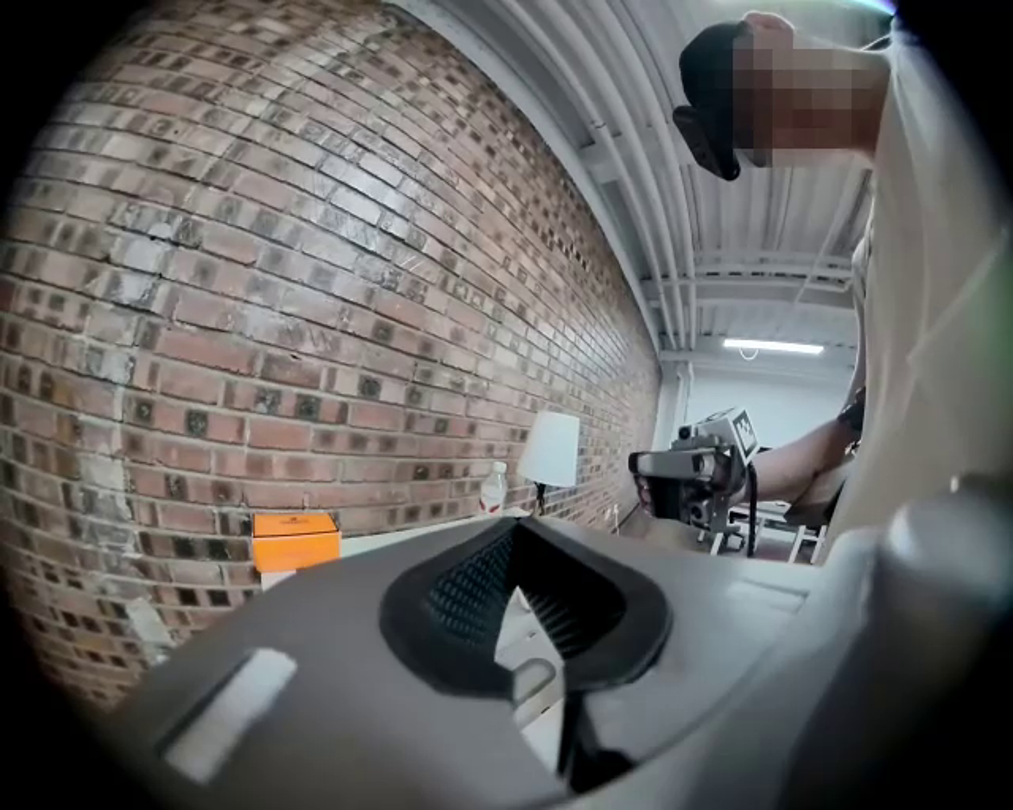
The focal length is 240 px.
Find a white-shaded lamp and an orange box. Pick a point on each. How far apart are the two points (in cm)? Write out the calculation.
White-shaded lamp: pixel (554, 437), depth ≈ 61.3 cm
Orange box: pixel (307, 532), depth ≈ 32.8 cm
Gap in the image plane ≈ 50.8 cm
Depth gap = 61.3 - 32.8 = 28.5 cm
Total distance = sqrt(gap in the image plane^2 + depth gap^2) = sqrt(50.8^2 + 28.5^2) = 58.2 cm
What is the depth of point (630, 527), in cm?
315.7
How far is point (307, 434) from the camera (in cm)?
39.6
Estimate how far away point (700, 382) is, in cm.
368.4
